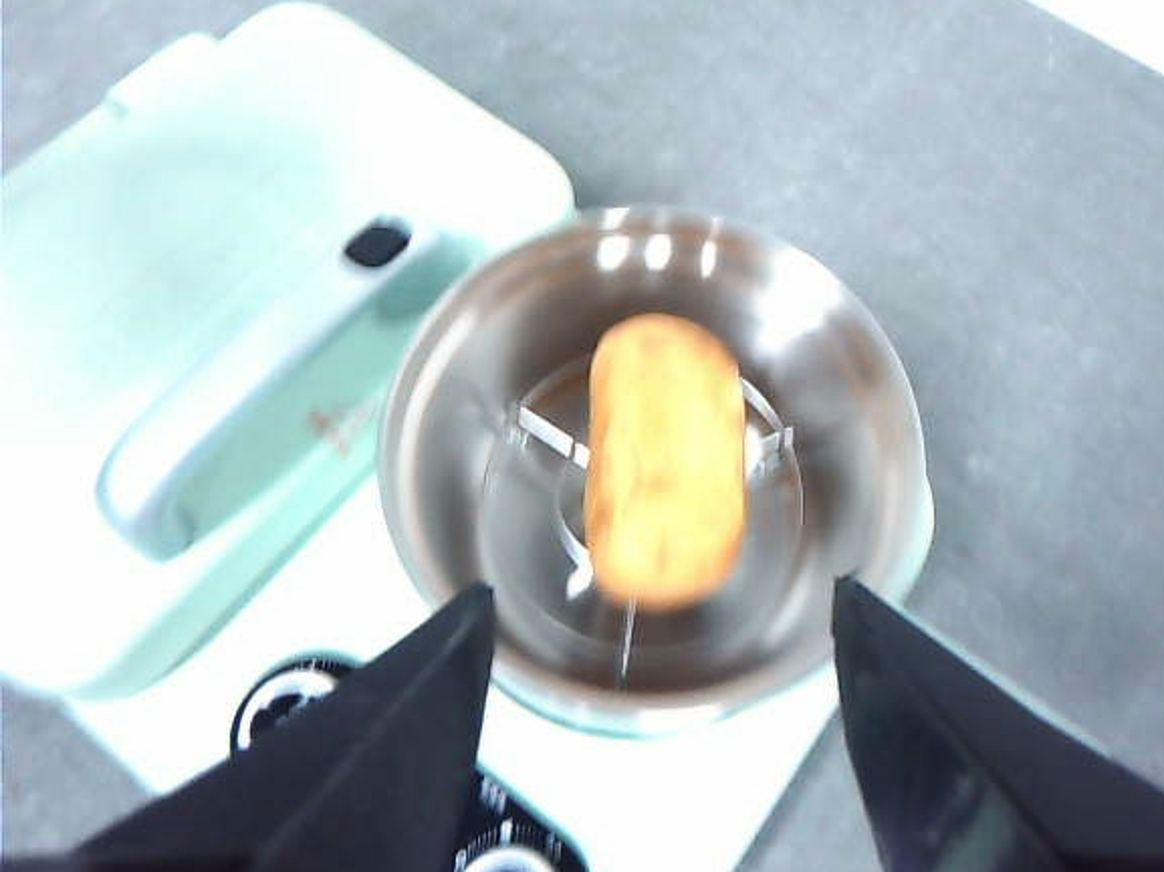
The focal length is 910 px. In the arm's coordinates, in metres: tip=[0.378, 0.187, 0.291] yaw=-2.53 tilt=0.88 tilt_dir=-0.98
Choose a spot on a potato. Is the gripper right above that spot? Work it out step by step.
Potato: at (664, 459)
Spot straight below the gripper: (647, 745)
Gap right in the picture ≈ 0.004 m
Gap up in the picture ≈ 0.075 m
Picture right, in the arm's axes = (cos(yaw), sin(yaw)) = (cos(-2.53), sin(-2.53)) = (-0.819, -0.574)
Picture up, in the arm's axes = (-sin(yaw), cos(yaw)) = (0.574, -0.819)
Move = gap right * picture right + gap up * picture up = 0.004 * (-0.819, -0.574) + 0.075 * (0.574, -0.819) = (0.040, -0.064) m
Goal = tip + move = (0.378, 0.187) + (0.040, -0.064) = (0.418, 0.123) m
Length of the move = sqrt(0.040^2 + (-0.064)^2) = 0.075 m
Lined up (within 0.02 m)? 0.075 >= 0.02, so no
